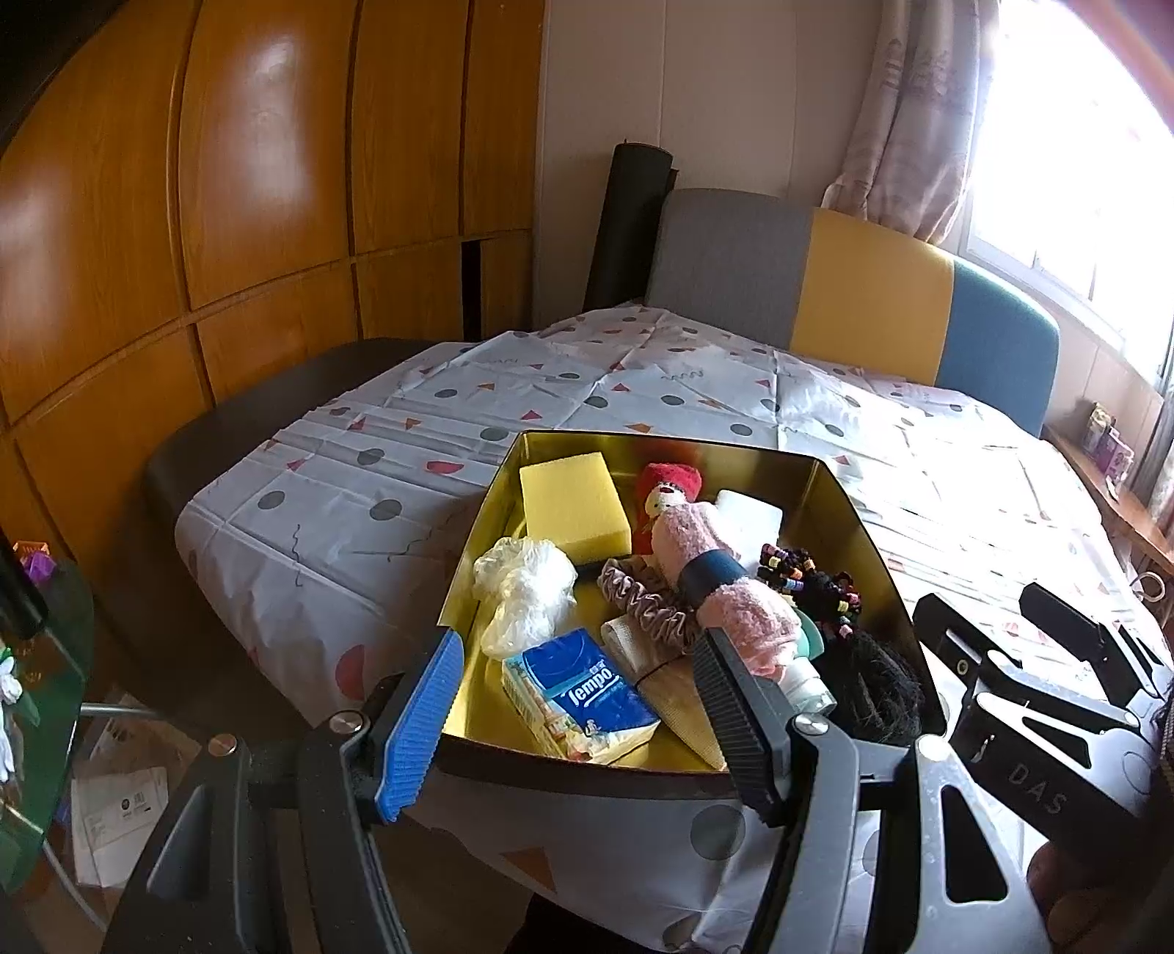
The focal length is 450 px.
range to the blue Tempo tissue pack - 8.4 inches
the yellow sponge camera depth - 12.7 inches
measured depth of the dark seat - 19.2 inches
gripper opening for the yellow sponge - 2.7 inches
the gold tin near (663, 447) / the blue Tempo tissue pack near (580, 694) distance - 9.2 inches
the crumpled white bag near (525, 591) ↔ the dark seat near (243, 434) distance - 20.2 inches
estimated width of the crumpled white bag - 2.2 inches
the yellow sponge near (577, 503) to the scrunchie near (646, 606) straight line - 4.0 inches
